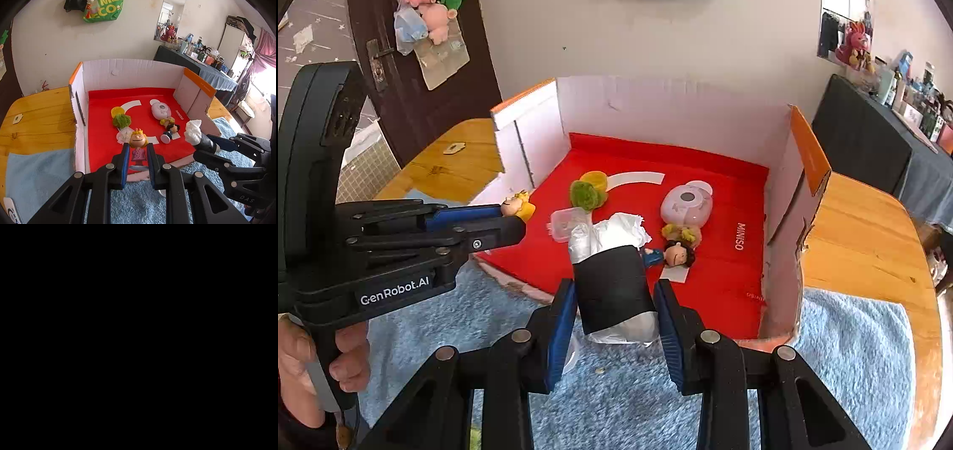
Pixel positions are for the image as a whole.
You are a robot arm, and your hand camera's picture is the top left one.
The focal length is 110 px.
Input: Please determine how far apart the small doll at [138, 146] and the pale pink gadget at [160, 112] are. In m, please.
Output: 0.144
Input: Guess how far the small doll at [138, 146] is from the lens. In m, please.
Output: 0.114
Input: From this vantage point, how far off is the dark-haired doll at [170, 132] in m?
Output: 0.207
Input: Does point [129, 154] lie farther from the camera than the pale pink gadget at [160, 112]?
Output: No.
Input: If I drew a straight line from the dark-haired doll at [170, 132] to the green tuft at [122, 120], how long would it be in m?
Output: 0.100
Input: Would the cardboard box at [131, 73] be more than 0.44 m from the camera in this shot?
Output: No.
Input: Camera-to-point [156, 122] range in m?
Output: 0.245
